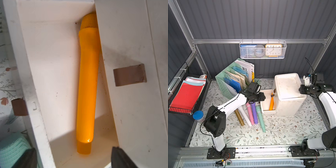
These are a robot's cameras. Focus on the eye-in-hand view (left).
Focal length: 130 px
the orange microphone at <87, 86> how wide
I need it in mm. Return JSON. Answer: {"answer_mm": 34}
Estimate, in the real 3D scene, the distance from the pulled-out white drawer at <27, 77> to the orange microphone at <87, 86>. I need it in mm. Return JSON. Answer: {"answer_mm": 116}
